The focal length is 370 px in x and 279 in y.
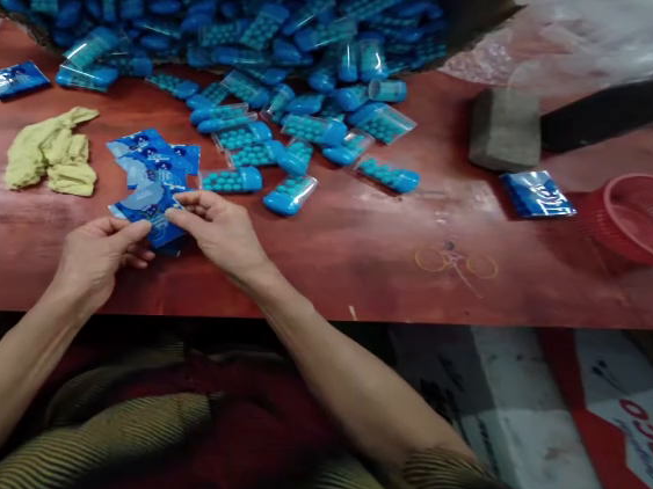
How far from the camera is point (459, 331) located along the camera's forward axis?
1016mm

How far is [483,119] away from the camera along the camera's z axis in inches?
22.14

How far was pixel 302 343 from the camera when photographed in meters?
0.33

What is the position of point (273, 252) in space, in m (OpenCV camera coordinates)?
(-0.053, 0.012, 0.406)

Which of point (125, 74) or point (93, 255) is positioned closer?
point (93, 255)

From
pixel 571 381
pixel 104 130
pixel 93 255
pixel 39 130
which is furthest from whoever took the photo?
pixel 571 381

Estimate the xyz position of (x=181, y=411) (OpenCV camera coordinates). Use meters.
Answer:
(-0.110, 0.167, 0.300)

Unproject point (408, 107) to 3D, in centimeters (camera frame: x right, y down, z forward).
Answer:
(11.2, -24.8, 54.4)

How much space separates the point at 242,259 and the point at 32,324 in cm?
16.9

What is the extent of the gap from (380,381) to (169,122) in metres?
0.38

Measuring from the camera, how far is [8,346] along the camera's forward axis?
22.5 centimetres

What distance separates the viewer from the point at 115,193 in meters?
0.34

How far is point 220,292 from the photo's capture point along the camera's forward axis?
37.1 cm

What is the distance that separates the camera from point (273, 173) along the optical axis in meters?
0.43

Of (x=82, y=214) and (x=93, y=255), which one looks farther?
(x=82, y=214)

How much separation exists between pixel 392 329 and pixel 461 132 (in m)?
0.81

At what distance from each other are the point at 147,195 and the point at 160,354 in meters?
0.24

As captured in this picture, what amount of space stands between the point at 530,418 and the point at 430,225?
0.69m

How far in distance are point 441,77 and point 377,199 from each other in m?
0.29

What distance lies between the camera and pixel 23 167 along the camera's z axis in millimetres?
287

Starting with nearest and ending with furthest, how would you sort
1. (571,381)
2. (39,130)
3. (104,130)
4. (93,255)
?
(93,255) < (39,130) < (104,130) < (571,381)

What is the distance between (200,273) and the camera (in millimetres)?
368
